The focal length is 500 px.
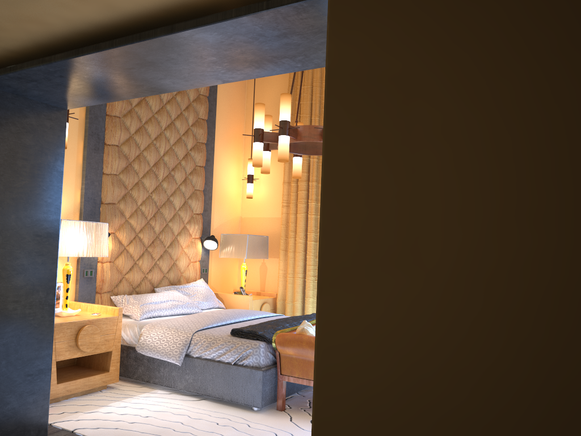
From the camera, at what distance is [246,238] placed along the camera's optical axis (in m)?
6.13

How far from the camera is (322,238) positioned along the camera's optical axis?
1.02m

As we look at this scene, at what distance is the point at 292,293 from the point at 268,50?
14.6 feet

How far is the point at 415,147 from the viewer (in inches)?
36.7

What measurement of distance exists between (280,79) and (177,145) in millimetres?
1885

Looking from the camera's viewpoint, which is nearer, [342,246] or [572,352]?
[572,352]

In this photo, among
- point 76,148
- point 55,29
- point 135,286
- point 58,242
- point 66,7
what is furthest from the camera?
point 135,286

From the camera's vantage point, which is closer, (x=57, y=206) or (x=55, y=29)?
(x=55, y=29)

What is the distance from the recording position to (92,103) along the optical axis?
3096mm

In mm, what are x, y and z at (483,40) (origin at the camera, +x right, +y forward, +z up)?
(338, 881, 330)

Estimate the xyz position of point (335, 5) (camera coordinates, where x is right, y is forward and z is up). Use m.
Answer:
(0.09, 1.03, 0.46)

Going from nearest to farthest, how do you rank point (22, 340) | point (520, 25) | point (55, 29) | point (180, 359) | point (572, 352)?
point (572, 352) < point (520, 25) < point (55, 29) < point (22, 340) < point (180, 359)

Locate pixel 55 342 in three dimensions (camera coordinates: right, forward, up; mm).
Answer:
(-1788, 3825, -862)

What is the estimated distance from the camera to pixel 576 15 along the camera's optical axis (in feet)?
2.66

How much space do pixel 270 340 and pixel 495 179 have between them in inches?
130

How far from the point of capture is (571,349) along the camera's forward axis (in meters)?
0.79

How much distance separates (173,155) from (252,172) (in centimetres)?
129

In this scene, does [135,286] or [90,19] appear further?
[135,286]

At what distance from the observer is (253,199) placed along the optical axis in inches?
274

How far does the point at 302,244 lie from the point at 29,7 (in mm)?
4538

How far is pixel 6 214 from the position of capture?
293 cm

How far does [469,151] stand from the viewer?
88 centimetres

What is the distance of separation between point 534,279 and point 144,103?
5.15 meters
